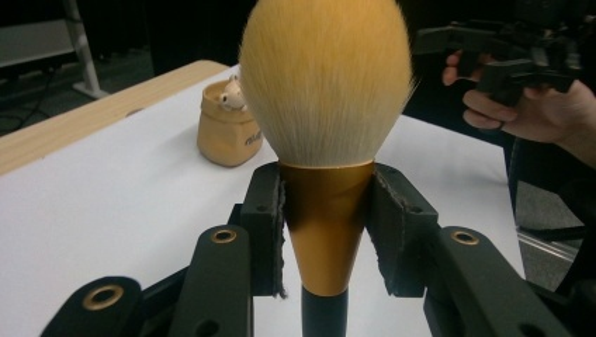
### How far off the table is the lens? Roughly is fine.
239 mm

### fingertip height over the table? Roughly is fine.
164 mm

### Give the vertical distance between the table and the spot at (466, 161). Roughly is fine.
0 mm

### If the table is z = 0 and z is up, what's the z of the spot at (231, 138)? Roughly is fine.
41 mm

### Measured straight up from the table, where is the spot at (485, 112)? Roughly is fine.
107 mm

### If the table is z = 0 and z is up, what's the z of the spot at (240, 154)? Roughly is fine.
19 mm

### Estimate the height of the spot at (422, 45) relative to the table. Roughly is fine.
157 mm

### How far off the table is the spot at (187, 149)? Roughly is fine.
0 mm

